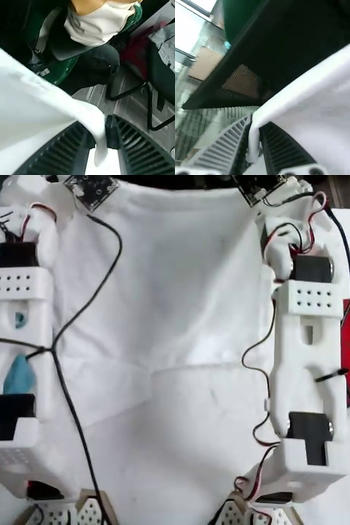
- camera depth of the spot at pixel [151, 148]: 0.10 m
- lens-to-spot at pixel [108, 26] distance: 0.45 m
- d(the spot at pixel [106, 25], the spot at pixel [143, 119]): 1.52 m
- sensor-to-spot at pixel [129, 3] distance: 0.41 m
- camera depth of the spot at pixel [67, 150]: 0.10 m
